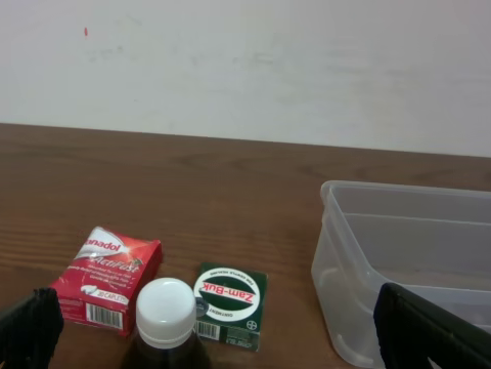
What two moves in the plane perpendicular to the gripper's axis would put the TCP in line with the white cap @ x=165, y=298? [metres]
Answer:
Aligning the claw with the white cap @ x=165, y=298 in the tool frame takes 0.02 metres left and 0.05 metres down.
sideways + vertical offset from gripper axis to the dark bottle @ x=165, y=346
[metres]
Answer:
The in-plane displacement from the gripper axis to the dark bottle @ x=165, y=346 amounts to 0.02 metres left and 0.07 metres down.
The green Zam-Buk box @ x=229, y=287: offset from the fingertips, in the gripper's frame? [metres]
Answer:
Move 0.02 metres right, 0.13 metres down and 0.15 metres forward.
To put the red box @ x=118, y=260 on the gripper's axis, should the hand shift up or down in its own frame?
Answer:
In gripper coordinates, the vertical direction toward the red box @ x=118, y=260 is down.
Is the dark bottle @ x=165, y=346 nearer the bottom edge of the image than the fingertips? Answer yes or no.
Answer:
Yes.
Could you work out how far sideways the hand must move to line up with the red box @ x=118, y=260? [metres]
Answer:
Maybe 0.08 metres left.
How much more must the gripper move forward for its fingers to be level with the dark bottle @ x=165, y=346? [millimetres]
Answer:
The dark bottle @ x=165, y=346 is 42 millimetres ahead.
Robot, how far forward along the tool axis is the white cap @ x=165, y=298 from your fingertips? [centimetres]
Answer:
Roughly 5 centimetres.
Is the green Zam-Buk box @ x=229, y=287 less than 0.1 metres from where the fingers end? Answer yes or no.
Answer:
no
